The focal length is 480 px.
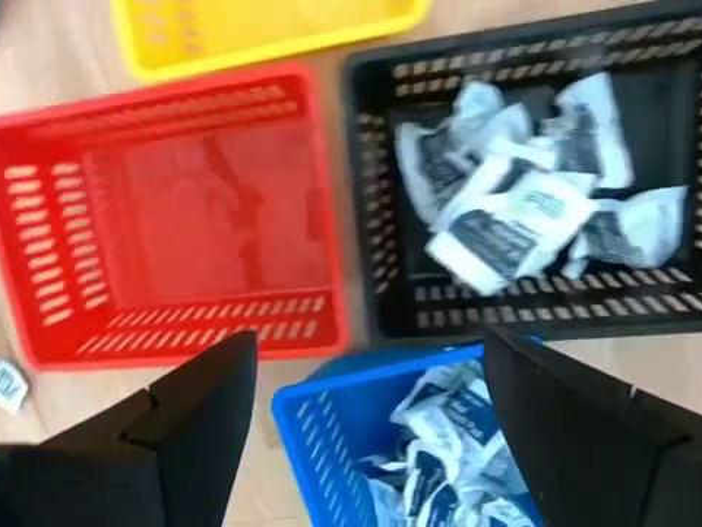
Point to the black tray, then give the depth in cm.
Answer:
[562,314], 18.9 cm

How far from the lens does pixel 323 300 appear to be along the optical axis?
0.23 metres

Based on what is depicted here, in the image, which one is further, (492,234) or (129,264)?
(129,264)

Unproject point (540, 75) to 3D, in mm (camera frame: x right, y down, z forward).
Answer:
(76, -76, 196)

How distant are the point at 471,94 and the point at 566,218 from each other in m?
0.06

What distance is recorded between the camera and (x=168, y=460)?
0.195ft

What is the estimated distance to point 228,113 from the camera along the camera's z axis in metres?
0.21

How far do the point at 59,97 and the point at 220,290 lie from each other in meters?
0.13

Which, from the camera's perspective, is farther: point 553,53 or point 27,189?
point 27,189

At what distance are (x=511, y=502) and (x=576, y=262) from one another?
0.374ft

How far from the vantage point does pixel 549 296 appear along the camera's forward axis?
203 millimetres

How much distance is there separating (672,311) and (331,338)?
126mm

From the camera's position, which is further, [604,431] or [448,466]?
[448,466]

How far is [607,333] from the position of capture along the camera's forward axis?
0.17 meters

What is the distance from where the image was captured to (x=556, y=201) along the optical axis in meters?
0.19

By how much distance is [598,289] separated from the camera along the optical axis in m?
0.20

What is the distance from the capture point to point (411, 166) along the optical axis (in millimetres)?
219

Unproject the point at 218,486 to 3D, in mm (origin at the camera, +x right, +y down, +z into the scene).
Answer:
(-23, 38, 79)

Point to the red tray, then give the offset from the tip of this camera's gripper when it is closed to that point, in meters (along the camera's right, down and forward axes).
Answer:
(168, 220), offset (-0.100, -0.042, 0.135)
